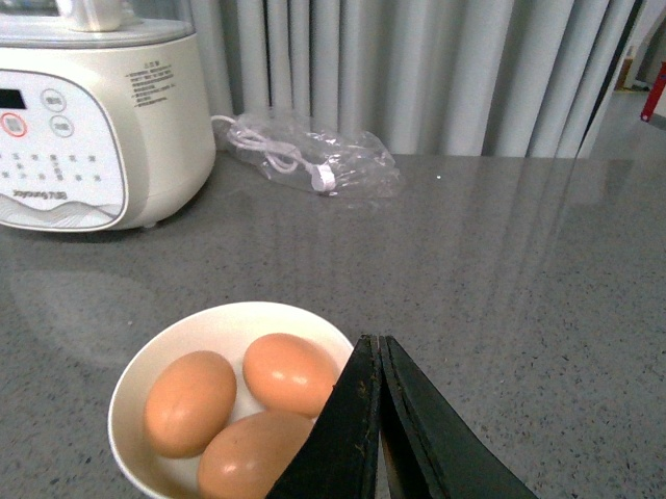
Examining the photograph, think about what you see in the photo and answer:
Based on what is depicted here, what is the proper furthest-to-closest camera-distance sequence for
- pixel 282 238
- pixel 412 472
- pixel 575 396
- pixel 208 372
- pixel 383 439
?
1. pixel 282 238
2. pixel 575 396
3. pixel 208 372
4. pixel 383 439
5. pixel 412 472

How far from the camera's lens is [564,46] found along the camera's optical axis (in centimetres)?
54.8

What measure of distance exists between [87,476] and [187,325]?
0.282 feet

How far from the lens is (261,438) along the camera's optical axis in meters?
0.176

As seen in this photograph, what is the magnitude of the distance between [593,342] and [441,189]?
27.1cm

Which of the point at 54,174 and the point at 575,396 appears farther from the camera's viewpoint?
the point at 54,174

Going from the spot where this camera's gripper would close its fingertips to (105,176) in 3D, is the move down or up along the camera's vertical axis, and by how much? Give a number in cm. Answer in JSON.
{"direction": "up", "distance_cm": 8.6}

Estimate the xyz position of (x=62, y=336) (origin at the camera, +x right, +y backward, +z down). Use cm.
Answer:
(-18.8, -28.6, 5.7)

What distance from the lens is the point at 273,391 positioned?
0.208 meters

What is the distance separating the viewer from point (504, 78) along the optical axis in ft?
1.923

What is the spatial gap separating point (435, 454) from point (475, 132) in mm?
619

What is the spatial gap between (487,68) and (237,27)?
33.4 centimetres

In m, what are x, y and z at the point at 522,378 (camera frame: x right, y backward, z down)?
(0.121, -0.263, 0.080)

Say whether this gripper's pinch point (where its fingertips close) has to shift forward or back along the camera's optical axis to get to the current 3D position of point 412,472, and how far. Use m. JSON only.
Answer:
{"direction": "back", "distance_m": 0.032}

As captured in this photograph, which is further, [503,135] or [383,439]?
[503,135]

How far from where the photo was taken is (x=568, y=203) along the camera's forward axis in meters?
0.491

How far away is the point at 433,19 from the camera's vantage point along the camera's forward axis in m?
0.526

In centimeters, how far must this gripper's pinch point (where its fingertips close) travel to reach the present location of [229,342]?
15.8

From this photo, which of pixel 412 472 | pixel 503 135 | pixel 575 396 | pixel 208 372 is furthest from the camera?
pixel 503 135

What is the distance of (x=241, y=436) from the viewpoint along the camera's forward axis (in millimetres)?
177

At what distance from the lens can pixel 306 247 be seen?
392 mm

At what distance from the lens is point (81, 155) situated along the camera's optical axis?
324mm

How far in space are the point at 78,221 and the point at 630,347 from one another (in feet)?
1.460

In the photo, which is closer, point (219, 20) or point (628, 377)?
point (628, 377)

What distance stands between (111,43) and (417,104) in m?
0.406

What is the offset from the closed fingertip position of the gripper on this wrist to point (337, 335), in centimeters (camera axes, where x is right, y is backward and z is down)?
(-0.6, -12.4, 2.1)

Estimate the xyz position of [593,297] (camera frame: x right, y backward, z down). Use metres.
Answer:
(0.213, -0.336, 0.035)
